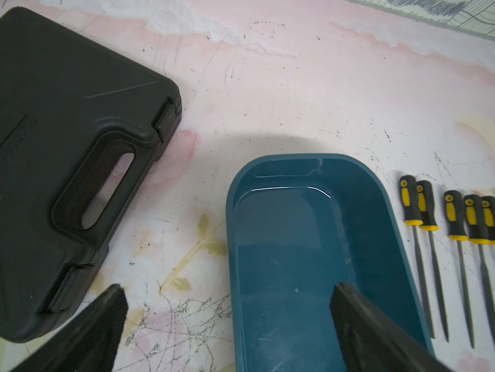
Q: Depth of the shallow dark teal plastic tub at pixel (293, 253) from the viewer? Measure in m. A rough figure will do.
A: 0.25 meters.
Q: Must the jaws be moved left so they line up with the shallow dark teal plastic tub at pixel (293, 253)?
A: No.
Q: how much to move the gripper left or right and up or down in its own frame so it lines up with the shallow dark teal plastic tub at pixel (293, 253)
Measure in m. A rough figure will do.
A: Right by 0.07 meters, down by 0.10 meters.
